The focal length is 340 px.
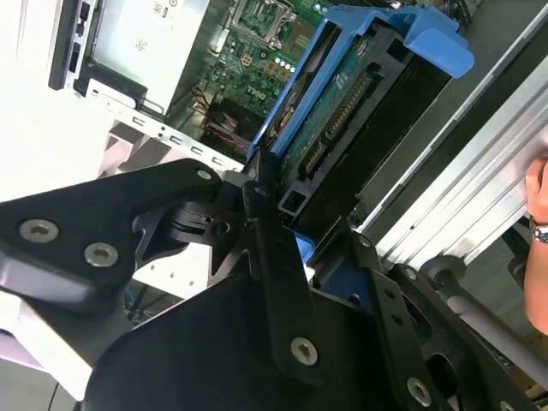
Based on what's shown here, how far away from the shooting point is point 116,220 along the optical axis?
76mm

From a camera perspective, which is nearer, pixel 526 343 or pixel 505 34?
pixel 505 34

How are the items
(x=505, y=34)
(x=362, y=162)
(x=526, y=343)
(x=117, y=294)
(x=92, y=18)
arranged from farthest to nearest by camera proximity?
(x=526, y=343)
(x=505, y=34)
(x=92, y=18)
(x=362, y=162)
(x=117, y=294)

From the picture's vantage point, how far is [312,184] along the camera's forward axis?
0.422ft

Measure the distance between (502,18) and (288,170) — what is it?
327 millimetres

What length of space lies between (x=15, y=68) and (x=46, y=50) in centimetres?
5.7

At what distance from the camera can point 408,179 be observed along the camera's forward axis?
33.7 cm

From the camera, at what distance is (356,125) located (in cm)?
11.9

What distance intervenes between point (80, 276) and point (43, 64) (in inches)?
20.84

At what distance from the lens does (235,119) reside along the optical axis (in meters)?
0.379

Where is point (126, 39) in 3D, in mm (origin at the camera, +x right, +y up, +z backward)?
(-127, 143, -294)

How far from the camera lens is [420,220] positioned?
1.871ft

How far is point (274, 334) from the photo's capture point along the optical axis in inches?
2.52

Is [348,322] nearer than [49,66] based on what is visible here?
Yes

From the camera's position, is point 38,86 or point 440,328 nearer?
point 440,328

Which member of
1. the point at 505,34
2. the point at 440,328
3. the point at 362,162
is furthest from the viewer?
the point at 505,34

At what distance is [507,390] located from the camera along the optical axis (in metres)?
0.083

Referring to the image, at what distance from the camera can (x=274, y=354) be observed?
0.061 meters

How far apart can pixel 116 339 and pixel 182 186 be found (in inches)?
1.88

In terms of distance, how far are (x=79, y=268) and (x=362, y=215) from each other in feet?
1.140

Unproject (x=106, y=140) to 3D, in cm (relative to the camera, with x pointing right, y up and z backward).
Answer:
(-23.1, 8.8, -47.0)

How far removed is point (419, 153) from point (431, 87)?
236 millimetres

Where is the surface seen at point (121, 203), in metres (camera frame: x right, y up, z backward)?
(-0.036, 0.000, -0.081)
